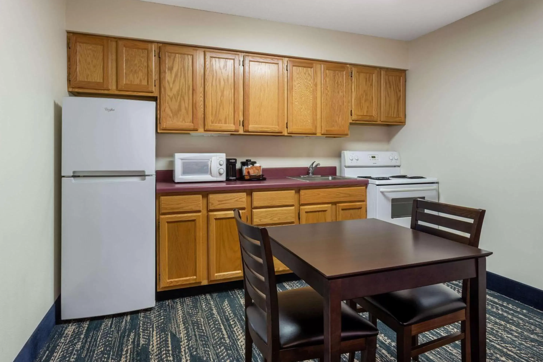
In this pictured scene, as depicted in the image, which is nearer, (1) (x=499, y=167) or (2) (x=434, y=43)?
(1) (x=499, y=167)

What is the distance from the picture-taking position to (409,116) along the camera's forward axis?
12.4 ft

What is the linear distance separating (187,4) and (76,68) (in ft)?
3.47

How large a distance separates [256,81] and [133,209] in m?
1.61

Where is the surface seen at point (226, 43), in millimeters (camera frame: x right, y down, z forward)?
(-415, -1259, 2988)

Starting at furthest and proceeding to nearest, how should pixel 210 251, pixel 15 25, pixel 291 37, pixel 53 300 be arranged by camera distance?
pixel 291 37
pixel 210 251
pixel 53 300
pixel 15 25

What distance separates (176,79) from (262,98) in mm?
802

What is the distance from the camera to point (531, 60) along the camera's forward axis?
2.54m

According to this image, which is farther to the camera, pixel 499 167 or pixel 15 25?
pixel 499 167

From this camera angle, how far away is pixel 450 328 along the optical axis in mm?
2163

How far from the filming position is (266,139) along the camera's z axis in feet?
11.5

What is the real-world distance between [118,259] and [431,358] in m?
2.13

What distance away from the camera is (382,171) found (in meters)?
3.85

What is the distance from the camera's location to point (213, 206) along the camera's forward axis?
2.71 m

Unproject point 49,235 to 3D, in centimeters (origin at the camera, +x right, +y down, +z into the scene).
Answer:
(-147, 36, 217)

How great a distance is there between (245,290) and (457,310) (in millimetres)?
963

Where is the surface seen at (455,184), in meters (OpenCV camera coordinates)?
(1.81, 0.04, 3.20)

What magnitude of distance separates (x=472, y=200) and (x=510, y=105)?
2.89 ft

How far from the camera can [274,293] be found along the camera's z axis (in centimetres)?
117

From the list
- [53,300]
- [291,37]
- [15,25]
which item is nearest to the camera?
[15,25]

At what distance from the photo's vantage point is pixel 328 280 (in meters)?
1.05

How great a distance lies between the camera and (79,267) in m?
2.29

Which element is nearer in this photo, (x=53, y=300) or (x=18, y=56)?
(x=18, y=56)
